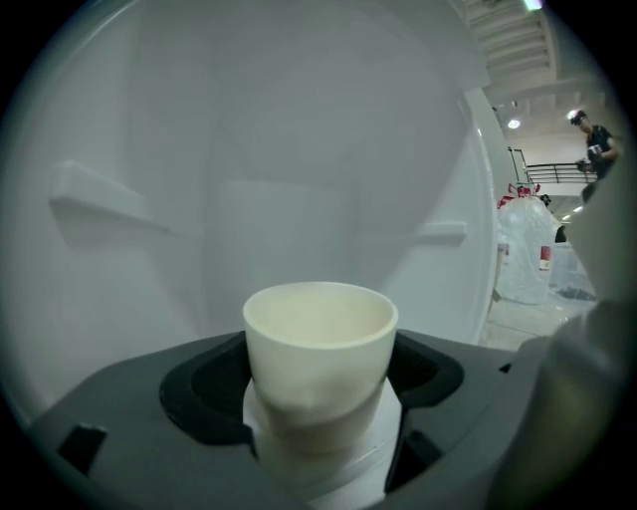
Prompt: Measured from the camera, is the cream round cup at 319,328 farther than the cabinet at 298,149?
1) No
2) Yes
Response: 1)

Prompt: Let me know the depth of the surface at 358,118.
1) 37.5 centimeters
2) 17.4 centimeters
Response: 2)

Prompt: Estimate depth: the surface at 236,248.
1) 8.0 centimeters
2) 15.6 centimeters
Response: 2)

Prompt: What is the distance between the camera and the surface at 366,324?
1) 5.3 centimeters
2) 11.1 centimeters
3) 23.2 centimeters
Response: 2)

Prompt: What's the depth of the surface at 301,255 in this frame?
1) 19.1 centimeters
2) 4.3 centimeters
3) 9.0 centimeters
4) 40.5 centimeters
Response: 1)

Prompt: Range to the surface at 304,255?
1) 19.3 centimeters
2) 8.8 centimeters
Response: 1)

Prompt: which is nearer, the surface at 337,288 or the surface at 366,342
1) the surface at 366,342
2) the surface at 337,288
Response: 1)

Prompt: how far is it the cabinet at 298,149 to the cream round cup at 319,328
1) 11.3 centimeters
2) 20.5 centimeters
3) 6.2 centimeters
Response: 2)

